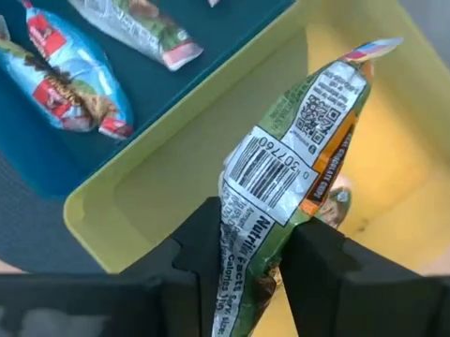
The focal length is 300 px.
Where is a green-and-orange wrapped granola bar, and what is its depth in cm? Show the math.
Position in the image: (297, 178)
Edge pixels: (229, 153), (327, 196)
Apparent span = √((327 − 229)² + (196 − 153)²) = 107 px
True span ≈ 3.1 cm
Distance from the camera = focal length × true span ÷ apparent span = 300 × 3.1 ÷ 107 = 8.7 cm
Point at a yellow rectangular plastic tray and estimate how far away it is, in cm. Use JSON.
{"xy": [197, 140], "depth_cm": 26.9}
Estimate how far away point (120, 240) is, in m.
0.242
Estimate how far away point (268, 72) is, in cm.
26.2
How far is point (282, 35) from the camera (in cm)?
23.2
